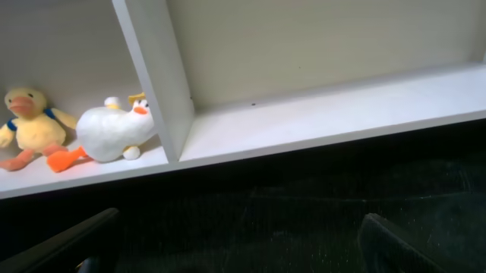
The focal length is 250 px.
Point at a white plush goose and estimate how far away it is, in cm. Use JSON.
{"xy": [114, 133], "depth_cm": 31.9}
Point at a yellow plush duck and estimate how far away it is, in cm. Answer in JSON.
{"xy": [30, 125], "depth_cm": 38.5}
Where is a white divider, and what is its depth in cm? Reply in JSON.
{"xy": [156, 76], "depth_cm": 29.3}
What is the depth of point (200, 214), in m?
0.354
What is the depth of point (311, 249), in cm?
27.5
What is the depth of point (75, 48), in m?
0.392
